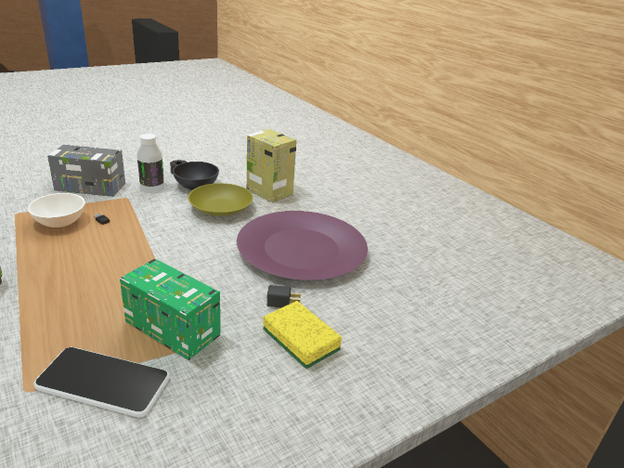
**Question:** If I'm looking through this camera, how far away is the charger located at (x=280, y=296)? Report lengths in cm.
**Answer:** Approximately 74.7 cm.

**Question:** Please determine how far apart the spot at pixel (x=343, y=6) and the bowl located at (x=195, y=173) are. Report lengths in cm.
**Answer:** Estimated: 67.3 cm.

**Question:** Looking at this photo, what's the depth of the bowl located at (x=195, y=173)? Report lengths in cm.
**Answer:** Somewhere near 110.8 cm.

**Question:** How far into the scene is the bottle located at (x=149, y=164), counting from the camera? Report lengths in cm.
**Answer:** About 101.0 cm.

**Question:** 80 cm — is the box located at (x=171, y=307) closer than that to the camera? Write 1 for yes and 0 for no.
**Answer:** 1

